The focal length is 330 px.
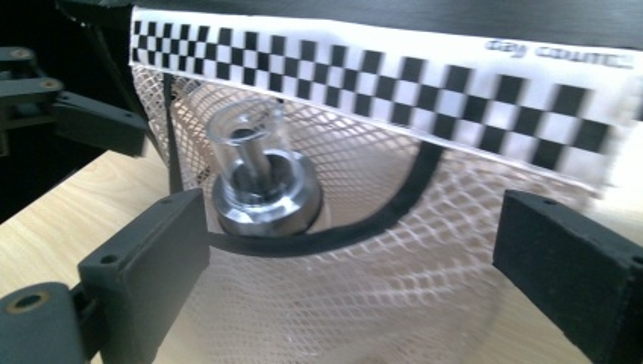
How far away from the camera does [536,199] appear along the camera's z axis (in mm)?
85

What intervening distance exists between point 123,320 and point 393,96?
0.110 metres

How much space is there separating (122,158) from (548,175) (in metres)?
0.515

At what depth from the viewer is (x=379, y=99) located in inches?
5.15

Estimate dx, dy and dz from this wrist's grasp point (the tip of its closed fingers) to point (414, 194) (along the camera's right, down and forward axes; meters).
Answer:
(0.030, -0.001, 0.023)

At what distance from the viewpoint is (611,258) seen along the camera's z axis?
61 mm

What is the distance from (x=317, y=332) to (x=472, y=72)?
0.221 metres

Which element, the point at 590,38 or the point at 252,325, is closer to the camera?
the point at 590,38

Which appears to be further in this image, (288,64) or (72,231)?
(72,231)

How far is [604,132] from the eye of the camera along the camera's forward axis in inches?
3.77

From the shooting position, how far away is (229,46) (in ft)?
0.561

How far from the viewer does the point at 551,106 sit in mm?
102

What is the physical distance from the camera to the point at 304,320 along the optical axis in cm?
26.2

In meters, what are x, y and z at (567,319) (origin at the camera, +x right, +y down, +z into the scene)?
(0.054, 0.030, 0.072)

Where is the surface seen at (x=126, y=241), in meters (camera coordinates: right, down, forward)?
(-0.039, 0.012, 0.066)

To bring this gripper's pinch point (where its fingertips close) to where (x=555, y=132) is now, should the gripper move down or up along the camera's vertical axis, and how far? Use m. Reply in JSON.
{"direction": "up", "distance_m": 0.022}

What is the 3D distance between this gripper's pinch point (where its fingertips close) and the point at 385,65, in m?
0.056

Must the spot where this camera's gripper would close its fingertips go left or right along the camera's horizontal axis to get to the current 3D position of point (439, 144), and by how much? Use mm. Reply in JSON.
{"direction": "right", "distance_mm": 35}

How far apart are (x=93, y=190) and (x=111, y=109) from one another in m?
0.324

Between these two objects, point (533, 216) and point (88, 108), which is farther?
point (88, 108)

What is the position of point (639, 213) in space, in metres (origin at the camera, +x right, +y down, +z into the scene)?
(0.291, 0.029, 0.299)

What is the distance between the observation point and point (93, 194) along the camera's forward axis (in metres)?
0.424

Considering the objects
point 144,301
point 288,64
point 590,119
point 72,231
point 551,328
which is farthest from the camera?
point 72,231

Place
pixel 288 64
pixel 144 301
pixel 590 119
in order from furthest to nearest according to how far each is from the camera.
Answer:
pixel 288 64, pixel 590 119, pixel 144 301

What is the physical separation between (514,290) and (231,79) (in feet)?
0.868

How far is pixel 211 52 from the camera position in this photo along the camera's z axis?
0.179 metres
